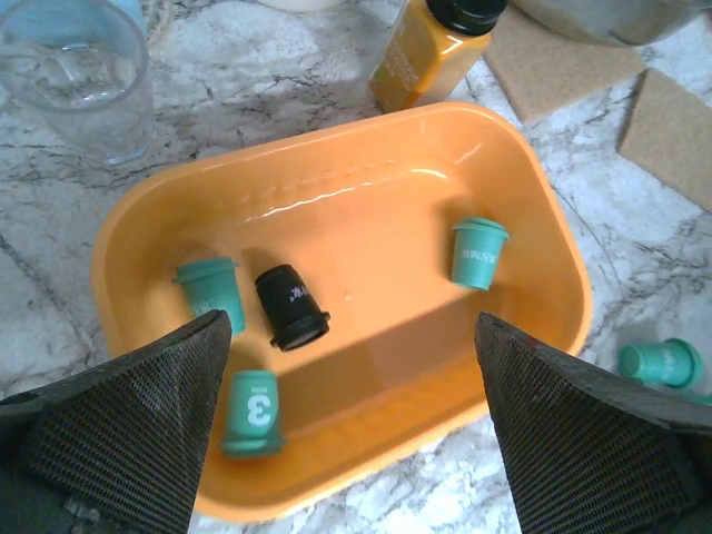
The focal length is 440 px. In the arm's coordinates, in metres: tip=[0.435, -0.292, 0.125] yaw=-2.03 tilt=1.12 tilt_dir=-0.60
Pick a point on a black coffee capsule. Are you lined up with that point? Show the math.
Black coffee capsule: pixel (297, 322)
Where the gripper would land, going straight down: (299, 337)
Offset right in the image ≈ -0.002 m
Offset up in the image ≈ 0.008 m
Image right, in the arm's axes = (cos(yaw), sin(yaw)) = (cos(-2.03), sin(-2.03)) = (-0.443, -0.896)
Image up, in the arm's axes = (-sin(yaw), cos(yaw)) = (0.896, -0.443)
Move = offset right · image right + offset up · image up = -0.002 · (-0.443, -0.896) + 0.008 · (0.896, -0.443) = (0.008, -0.002) m
Goal = tip + move = (0.435, -0.292) + (0.008, -0.002) = (0.443, -0.294) m
Distance to move = √(0.008² + (-0.002)²) = 0.008 m
Lined up (within 0.02 m)? 0.008 < 0.02, so yes
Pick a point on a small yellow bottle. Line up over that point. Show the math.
Small yellow bottle: pixel (441, 36)
Where the gripper would land, going straight down: (299, 337)
Offset right in the image ≈ 0.064 m
Offset up in the image ≈ 0.158 m
Image right, in the arm's axes = (cos(yaw), sin(yaw)) = (cos(-2.03), sin(-2.03)) = (-0.443, -0.896)
Image up, in the arm's axes = (-sin(yaw), cos(yaw)) = (0.896, -0.443)
Move = offset right · image right + offset up · image up = 0.064 · (-0.443, -0.896) + 0.158 · (0.896, -0.443) = (0.113, -0.127) m
Goal = tip + move = (0.435, -0.292) + (0.113, -0.127) = (0.548, -0.419) m
Distance to move = √(0.113² + (-0.127)²) = 0.170 m
Lined up already (within 0.02 m)? 0.170 ≥ 0.02, so no
